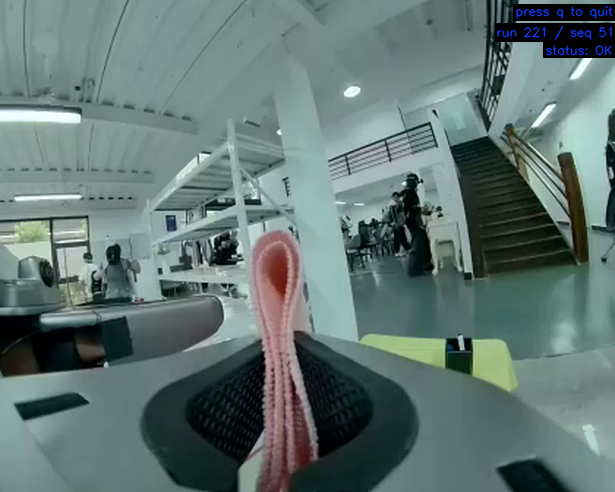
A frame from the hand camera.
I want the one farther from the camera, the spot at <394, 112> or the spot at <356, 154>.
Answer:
spot at <356, 154>
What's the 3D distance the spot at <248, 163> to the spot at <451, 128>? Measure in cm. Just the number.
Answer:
559
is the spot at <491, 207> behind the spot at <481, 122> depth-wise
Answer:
Nope
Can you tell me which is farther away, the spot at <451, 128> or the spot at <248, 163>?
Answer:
spot at <451, 128>
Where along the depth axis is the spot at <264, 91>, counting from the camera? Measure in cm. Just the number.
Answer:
185
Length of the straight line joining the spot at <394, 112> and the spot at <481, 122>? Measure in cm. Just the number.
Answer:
225
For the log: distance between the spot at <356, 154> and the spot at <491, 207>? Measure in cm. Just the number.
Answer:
431
